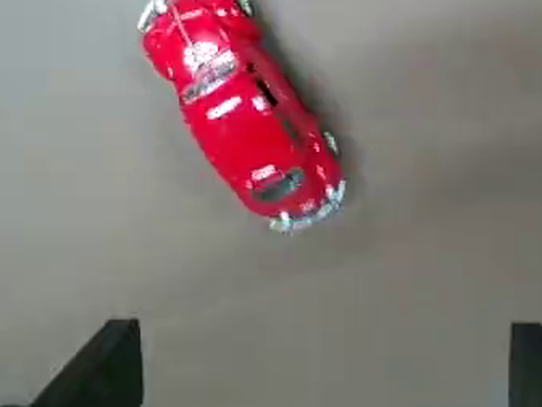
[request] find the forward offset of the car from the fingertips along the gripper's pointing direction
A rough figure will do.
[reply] Approx. 10 centimeters.
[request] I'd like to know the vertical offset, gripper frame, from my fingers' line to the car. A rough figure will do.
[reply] Up: 5 centimeters.
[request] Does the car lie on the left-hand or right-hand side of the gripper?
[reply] Left.
